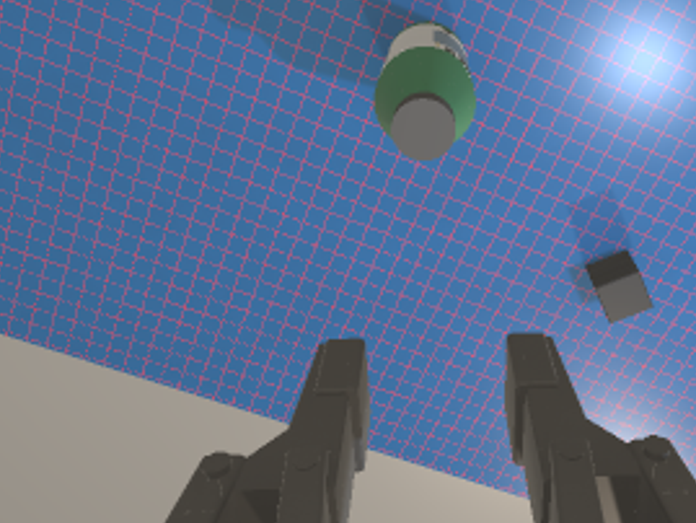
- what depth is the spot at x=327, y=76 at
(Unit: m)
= 0.443
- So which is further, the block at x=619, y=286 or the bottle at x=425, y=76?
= block
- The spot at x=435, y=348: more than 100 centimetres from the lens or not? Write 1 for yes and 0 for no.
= 0
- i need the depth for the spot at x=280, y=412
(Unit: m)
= 0.594
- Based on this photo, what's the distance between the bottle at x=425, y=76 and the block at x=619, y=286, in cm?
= 24.8
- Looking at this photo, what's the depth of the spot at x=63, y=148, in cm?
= 49.6
